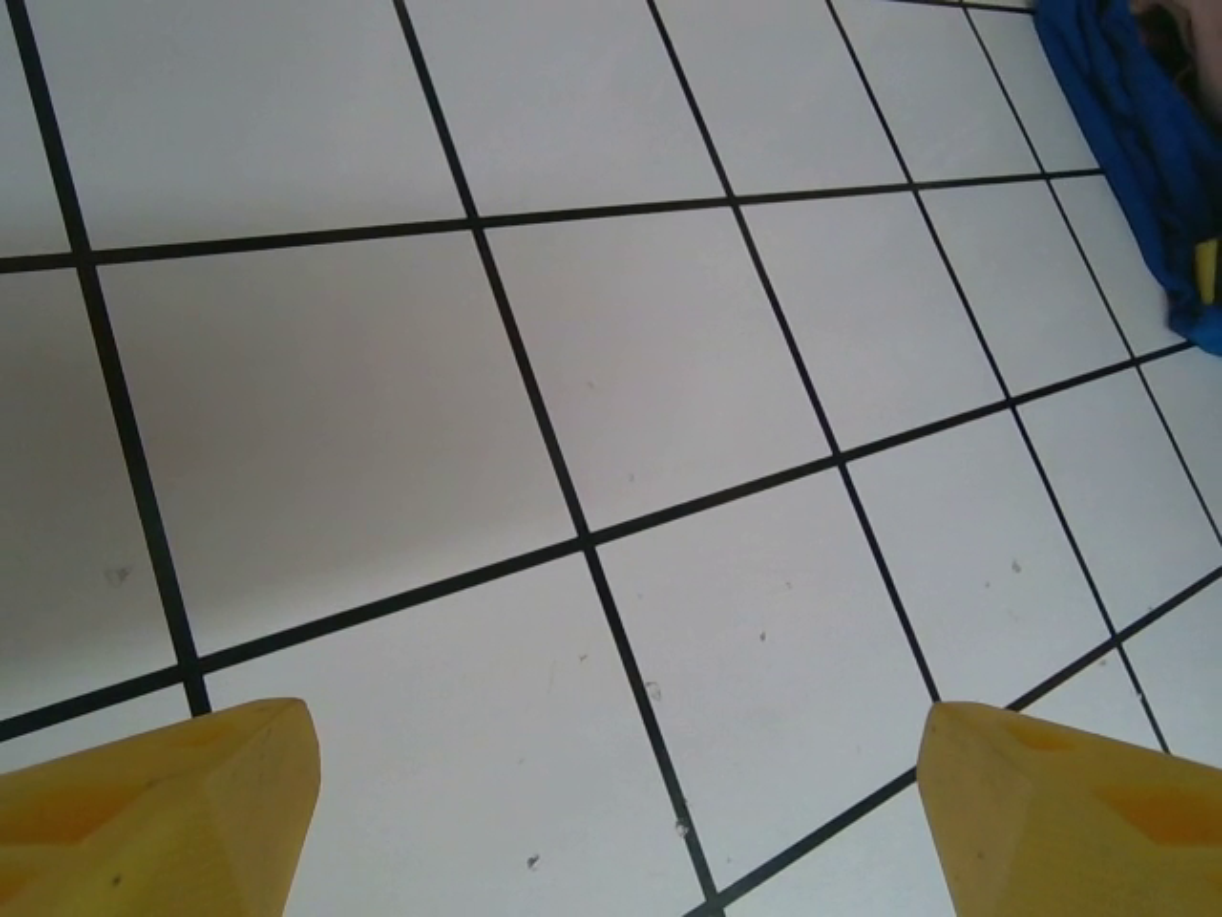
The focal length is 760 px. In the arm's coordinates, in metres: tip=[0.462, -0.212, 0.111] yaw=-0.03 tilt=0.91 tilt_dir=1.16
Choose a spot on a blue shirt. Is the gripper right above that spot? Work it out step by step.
Blue shirt: at (1146, 134)
Where the gripper would land: (436, 742)
Offset right in the picture ≈ 0.326 m
Offset up in the picture ≈ 0.286 m
Picture right, in the arm's axes = (cos(yaw), sin(yaw)) = (cos(-0.03), sin(-0.03)) = (1.000, -0.030)
Picture up, in the arm's axes = (-sin(yaw), cos(yaw)) = (0.030, 1.000)
Move = offset right * picture right + offset up * picture up = 0.326 * (1.000, -0.030) + 0.286 * (0.030, 1.000) = (0.335, 0.276) m
Target = tip + move = (0.462, -0.212) + (0.335, 0.276) = (0.797, 0.064) m
Length of the move = sqrt(0.335^2 + 0.276^2) = 0.434 m
Lined up (within 0.02 m)? 0.434 >= 0.02, so no
